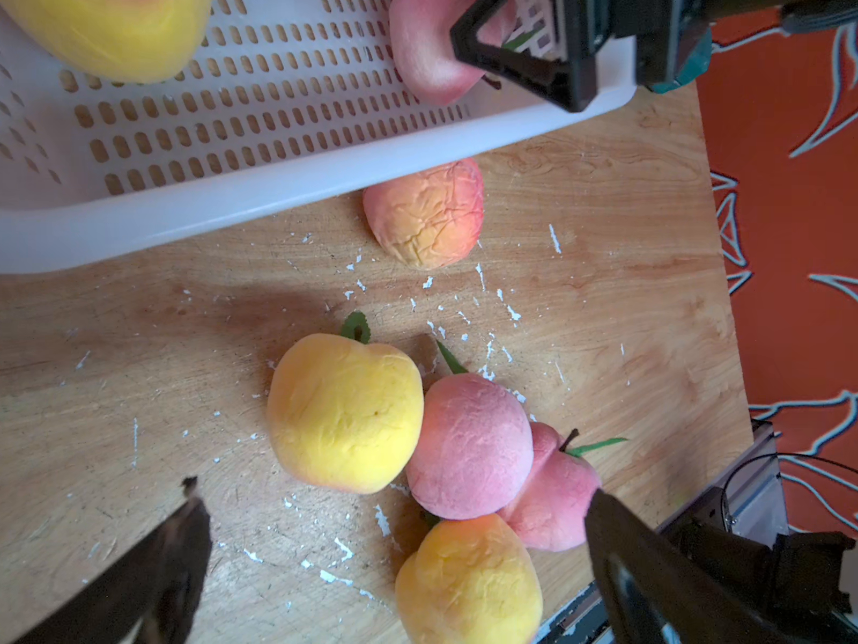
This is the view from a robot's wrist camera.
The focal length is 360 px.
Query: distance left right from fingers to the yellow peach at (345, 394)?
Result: left 1.7 centimetres
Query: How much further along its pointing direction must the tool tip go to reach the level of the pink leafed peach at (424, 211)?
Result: around 13.6 centimetres
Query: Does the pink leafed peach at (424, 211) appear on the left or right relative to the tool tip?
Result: right
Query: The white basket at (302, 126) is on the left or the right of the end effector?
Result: left
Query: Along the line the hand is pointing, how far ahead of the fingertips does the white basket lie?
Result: around 18.4 centimetres
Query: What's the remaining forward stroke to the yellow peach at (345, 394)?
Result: around 6.1 centimetres
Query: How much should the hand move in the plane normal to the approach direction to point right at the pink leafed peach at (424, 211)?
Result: right 2.2 centimetres, up 4.5 centimetres
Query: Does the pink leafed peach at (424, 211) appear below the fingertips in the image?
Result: no
